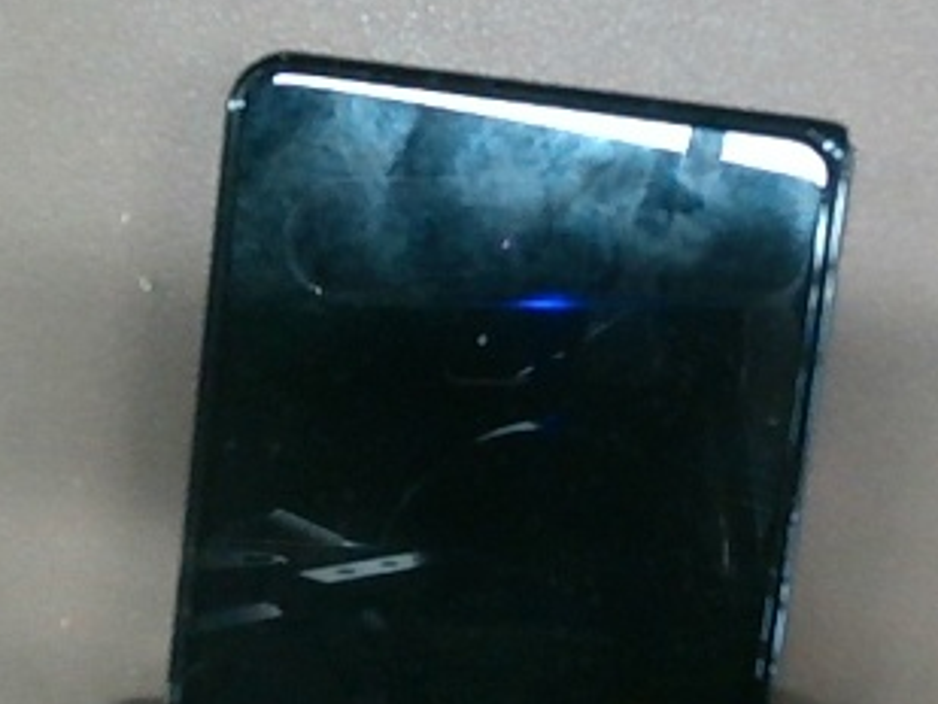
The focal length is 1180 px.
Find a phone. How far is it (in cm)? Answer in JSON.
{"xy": [520, 317], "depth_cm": 13.3}
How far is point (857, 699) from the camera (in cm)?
14.7
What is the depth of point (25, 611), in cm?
14.6
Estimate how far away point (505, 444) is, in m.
0.134
